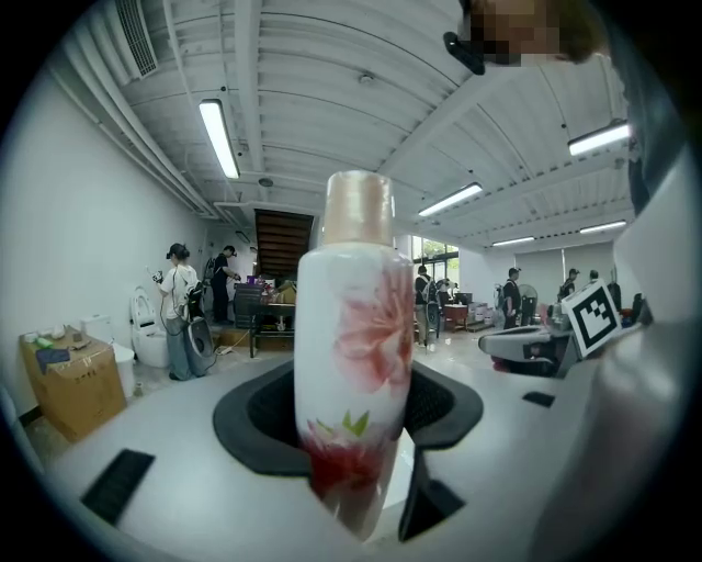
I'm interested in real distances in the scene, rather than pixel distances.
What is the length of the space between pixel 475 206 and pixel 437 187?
1016 mm

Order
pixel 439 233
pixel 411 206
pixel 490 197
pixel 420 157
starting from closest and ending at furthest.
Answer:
1. pixel 420 157
2. pixel 490 197
3. pixel 411 206
4. pixel 439 233

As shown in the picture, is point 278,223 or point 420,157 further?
point 278,223

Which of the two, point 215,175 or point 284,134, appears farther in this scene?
point 215,175

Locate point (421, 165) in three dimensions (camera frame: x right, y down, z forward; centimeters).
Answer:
(98.4, -157.0, 194.4)

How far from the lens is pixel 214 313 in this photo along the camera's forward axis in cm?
267.7

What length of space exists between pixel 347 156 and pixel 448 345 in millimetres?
4160

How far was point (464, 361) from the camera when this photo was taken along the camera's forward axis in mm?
2449

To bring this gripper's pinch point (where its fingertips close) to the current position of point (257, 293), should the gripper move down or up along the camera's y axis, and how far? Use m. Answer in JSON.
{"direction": "down", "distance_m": 0.243}

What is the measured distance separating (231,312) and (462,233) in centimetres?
629.9

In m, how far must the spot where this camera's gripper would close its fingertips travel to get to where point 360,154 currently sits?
2.421

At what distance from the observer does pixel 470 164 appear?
1700 millimetres

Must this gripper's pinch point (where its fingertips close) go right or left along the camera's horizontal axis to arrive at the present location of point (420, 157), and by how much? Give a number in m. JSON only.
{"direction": "right", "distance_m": 0.903}

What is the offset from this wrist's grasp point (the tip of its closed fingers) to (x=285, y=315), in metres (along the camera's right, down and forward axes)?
(-1.030, 0.541, 2.342)

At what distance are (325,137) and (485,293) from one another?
7.022 meters

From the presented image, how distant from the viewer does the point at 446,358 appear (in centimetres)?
264.7

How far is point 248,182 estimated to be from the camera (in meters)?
2.385

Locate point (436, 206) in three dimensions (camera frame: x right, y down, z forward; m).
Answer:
(1.408, -1.176, 2.450)

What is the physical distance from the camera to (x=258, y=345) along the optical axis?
2629 mm

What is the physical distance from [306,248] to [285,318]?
1.982m

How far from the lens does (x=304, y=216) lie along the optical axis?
3.583 m

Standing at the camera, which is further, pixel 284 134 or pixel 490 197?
pixel 490 197

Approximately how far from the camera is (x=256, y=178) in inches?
90.68

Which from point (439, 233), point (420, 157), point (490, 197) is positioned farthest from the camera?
point (439, 233)

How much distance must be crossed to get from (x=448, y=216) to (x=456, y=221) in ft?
1.972

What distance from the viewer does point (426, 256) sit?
6045mm

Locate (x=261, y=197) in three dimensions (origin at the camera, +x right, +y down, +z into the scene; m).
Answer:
(-1.633, -1.473, 2.631)
